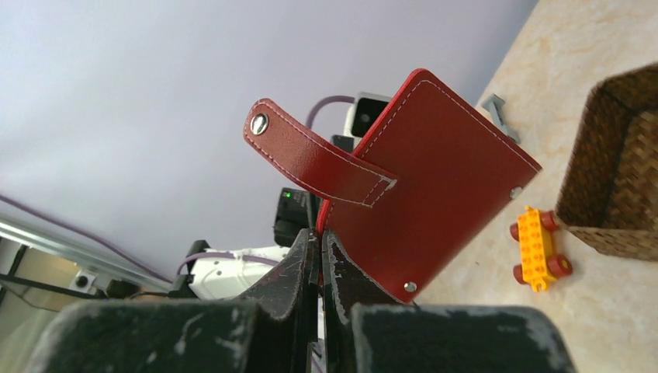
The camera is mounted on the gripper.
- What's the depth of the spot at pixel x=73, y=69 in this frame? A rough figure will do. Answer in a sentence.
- The spot at pixel x=73, y=69 appears at a camera distance of 650mm.
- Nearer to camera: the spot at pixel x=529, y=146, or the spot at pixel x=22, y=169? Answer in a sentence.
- Comparing the spot at pixel x=529, y=146 with the spot at pixel x=22, y=169, the nearer to the camera is the spot at pixel x=529, y=146.
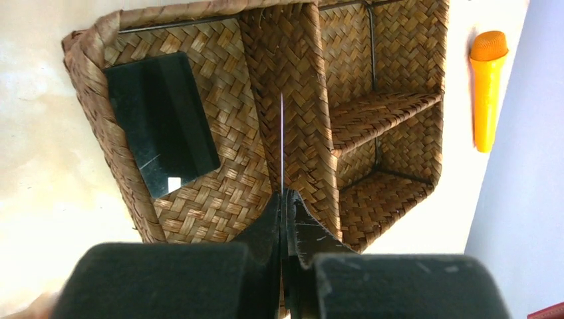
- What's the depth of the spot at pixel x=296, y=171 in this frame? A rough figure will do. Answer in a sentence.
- The spot at pixel x=296, y=171 appears at a camera distance of 216mm.
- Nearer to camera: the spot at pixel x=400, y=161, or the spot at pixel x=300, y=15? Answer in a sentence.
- Comparing the spot at pixel x=400, y=161 with the spot at pixel x=300, y=15, the nearer to the camera is the spot at pixel x=300, y=15.
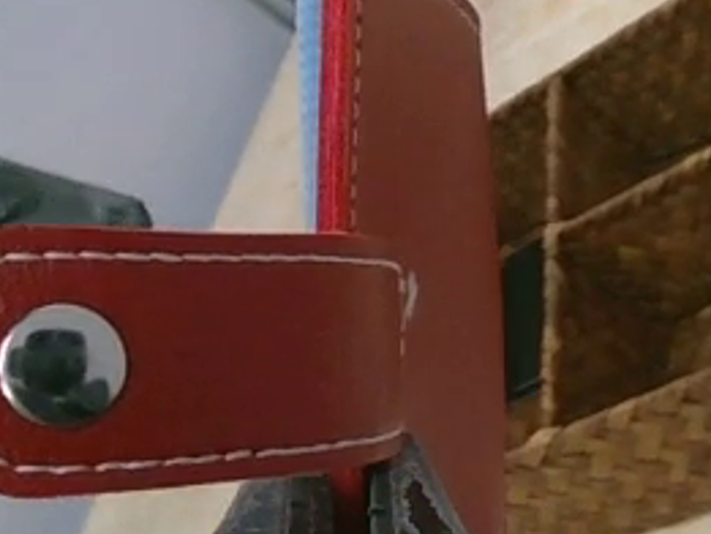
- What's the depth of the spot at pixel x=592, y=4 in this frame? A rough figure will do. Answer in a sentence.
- The spot at pixel x=592, y=4 appears at a camera distance of 685mm.
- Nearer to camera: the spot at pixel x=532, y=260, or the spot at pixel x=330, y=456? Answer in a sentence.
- Comparing the spot at pixel x=532, y=260 with the spot at pixel x=330, y=456, the nearer to the camera is the spot at pixel x=330, y=456.
